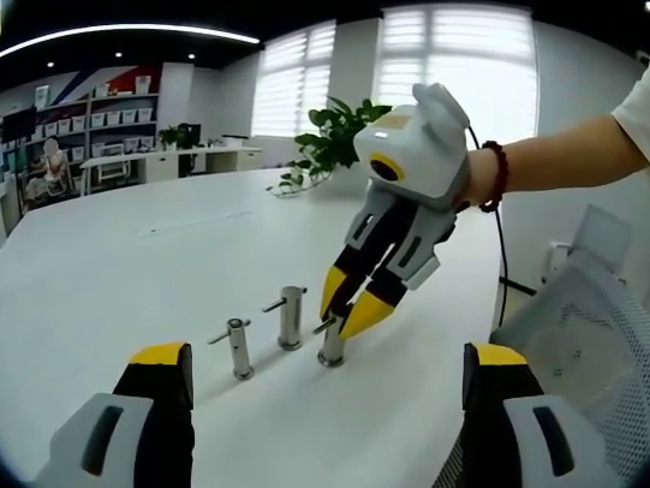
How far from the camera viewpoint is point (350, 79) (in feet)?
8.282

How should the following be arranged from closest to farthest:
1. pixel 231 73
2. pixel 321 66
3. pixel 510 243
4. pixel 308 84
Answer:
pixel 510 243
pixel 321 66
pixel 308 84
pixel 231 73

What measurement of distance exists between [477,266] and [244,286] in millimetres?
446

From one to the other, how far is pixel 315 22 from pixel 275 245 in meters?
3.829

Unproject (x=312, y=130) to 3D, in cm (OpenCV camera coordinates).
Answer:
(-16.0, -152.4, 317.5)

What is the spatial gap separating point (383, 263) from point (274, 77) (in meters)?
4.303

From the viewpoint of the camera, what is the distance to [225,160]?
3.266 meters

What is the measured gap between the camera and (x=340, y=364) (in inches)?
8.91

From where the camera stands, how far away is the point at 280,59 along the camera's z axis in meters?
3.252

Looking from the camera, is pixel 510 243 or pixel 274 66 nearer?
pixel 510 243

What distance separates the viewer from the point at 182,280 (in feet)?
1.038

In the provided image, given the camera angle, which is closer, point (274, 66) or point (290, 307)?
point (290, 307)

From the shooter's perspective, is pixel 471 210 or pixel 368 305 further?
pixel 471 210

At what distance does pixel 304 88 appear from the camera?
10.105 feet

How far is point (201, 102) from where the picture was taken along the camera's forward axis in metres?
4.396

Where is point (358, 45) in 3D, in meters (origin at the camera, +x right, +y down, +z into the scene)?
(0.404, -2.340, 2.305)

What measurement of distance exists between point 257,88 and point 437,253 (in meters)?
4.450

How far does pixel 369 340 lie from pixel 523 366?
0.656 ft

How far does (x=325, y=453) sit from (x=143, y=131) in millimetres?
5472

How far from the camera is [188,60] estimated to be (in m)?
3.754

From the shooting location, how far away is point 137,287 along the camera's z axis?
278 mm

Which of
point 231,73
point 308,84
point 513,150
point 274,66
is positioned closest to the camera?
point 513,150

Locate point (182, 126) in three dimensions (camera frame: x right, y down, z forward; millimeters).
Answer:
(-2107, -1709, 3018)
